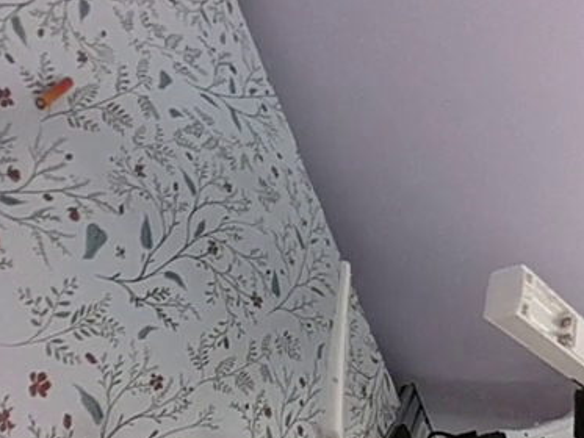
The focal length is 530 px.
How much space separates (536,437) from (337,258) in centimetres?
37.2

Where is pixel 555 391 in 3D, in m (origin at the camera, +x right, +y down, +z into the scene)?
(0.410, 0.277, 0.743)

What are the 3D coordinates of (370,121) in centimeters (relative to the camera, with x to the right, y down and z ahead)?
(11.9, -15.0, 80.3)

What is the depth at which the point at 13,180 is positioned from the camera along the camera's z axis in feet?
1.081

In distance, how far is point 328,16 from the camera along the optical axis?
807 mm

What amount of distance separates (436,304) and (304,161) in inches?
12.07

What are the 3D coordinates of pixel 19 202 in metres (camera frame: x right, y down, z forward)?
(-0.184, -0.010, 0.330)

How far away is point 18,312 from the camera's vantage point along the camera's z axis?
0.985ft

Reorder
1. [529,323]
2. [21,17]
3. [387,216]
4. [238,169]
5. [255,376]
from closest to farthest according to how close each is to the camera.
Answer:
[529,323] < [21,17] < [255,376] < [238,169] < [387,216]

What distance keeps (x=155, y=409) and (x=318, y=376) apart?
0.869 ft

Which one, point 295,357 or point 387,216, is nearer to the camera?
point 295,357

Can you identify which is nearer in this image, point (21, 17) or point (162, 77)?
point (21, 17)

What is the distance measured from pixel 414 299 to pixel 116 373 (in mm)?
558

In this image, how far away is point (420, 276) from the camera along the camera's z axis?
805 mm

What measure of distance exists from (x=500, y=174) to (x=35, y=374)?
0.660 meters

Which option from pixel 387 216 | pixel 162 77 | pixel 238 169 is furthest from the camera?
pixel 387 216

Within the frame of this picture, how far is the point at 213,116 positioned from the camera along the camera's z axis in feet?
1.991

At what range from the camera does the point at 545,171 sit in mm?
710

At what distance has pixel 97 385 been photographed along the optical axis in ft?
1.091

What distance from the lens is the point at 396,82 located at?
2.557 ft

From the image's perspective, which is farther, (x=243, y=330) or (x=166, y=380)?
(x=243, y=330)

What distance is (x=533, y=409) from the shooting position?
0.761m

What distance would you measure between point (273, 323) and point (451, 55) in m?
0.472
